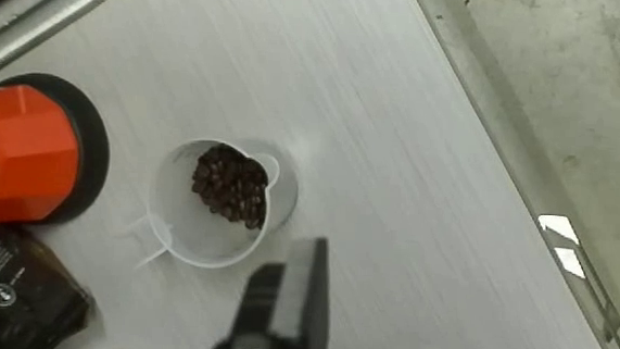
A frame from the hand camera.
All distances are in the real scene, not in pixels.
The distance separating the spot at x=127, y=298 and the spot at x=232, y=77 is roughly 198 mm.
The spot at x=62, y=87 sits 643 mm from the camera.
The spot at x=600, y=186 and the spot at x=422, y=244 are 1004 mm apart.
The spot at x=214, y=21 is at a depth of 607 mm.
The spot at x=422, y=244 sits 574 mm from the camera.
